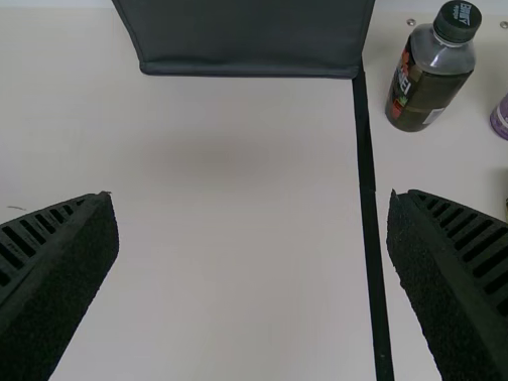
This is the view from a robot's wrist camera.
The bottle at 435,66 is how far from the camera, in cm? Answer: ~39.7 centimetres
Would the bottle at 435,66 make it through a 15 centimetres-wide passage? (yes/no) Answer: yes
